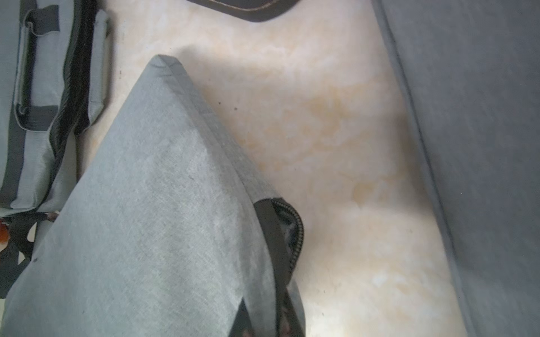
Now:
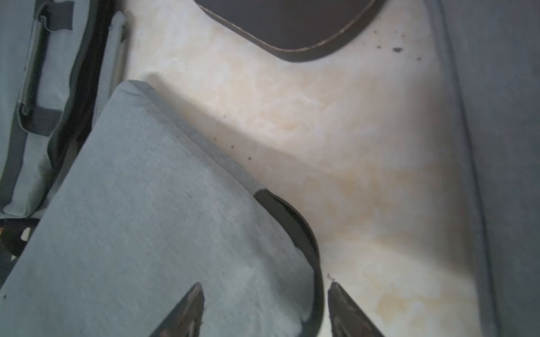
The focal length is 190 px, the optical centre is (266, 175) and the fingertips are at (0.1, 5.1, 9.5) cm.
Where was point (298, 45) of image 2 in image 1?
[263, 3]
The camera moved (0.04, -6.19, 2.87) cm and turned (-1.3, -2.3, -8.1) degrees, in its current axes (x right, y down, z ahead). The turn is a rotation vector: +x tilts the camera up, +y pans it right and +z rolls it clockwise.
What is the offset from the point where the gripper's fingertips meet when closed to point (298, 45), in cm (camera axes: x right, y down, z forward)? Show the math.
In image 1: (263, 3)
Lens distortion: small, but non-square pixels can throw off triangulation
Estimated depth ≈ 15.3 cm
Right of the camera ≈ 2.6 cm
Down from the camera ≈ -9.9 cm
From the fingertips = (right, down, depth) - fingertips = (2.6, -9.9, 15.3) - (0.1, 5.1, 9.5) = (2.5, -15.0, 5.8) cm
Between the fingers? no
